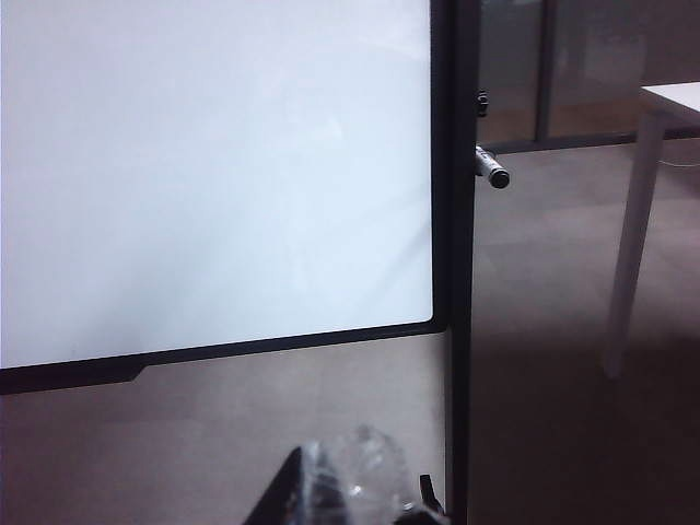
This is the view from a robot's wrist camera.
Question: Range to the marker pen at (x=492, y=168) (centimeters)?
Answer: roughly 43.7 cm

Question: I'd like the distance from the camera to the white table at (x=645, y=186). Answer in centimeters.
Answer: roughly 106.9 cm

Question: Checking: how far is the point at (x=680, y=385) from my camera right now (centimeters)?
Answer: roughly 130.4 cm

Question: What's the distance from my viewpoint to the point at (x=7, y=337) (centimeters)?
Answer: roughly 50.7 cm

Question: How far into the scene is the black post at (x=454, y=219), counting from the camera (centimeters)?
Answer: roughly 46.7 cm

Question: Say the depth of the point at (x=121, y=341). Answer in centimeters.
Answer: roughly 51.9 cm

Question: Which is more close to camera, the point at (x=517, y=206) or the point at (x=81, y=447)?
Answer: the point at (x=81, y=447)

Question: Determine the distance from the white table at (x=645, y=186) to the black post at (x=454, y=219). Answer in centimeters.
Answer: roughly 80.8 cm

